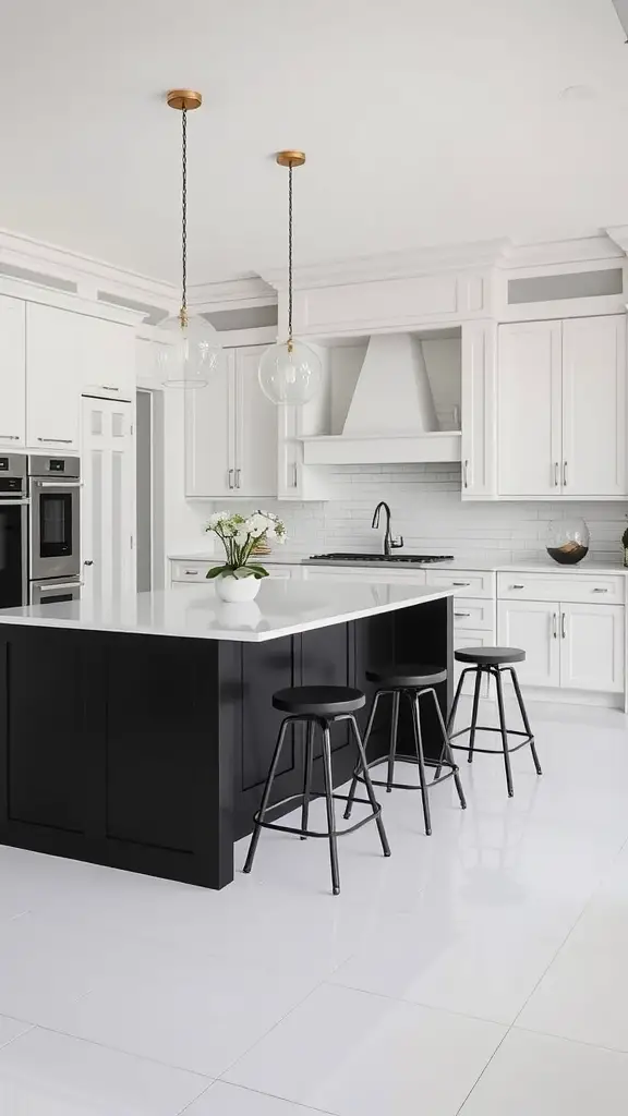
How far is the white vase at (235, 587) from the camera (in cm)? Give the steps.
Opposite edges: (214, 582), (261, 581)
Real size ≈ 18.7 cm
Size in the image = √((261 - 214)² + (582 - 581)²) = 47 px
Focal length ≈ 1020 px
Distance = focal length × real size / size in the image = 1020 × 18.7 / 47 = 405.8 cm
